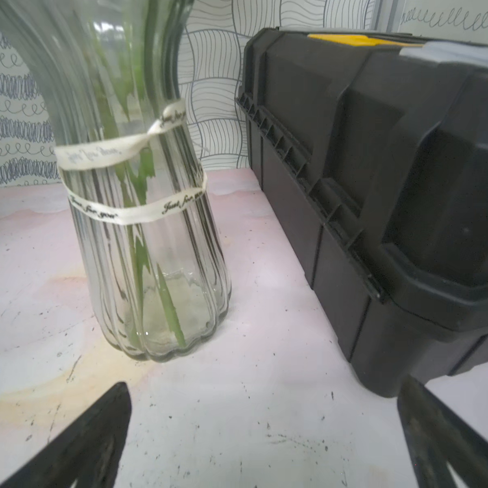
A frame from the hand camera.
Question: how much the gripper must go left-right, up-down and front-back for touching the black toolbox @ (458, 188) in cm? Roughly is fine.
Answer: It needs 7 cm to the right, 6 cm up and 4 cm forward.

